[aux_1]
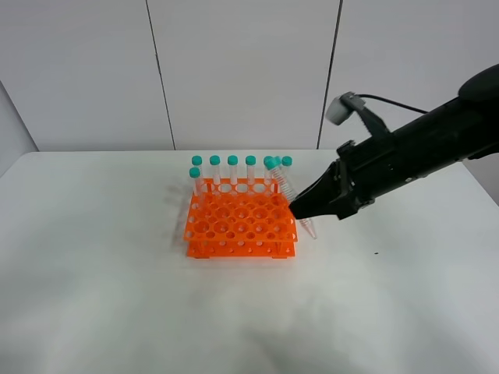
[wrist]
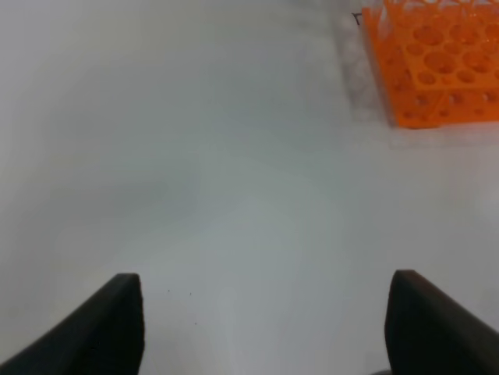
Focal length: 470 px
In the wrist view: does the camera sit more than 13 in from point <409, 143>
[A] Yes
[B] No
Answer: [A]
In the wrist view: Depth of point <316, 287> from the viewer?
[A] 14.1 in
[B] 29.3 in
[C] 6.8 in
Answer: [A]
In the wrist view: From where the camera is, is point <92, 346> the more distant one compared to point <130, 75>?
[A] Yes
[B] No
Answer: [B]
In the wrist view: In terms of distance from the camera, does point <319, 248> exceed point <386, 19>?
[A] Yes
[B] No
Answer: [B]
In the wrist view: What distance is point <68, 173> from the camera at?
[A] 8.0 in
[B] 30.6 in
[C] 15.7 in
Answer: [C]
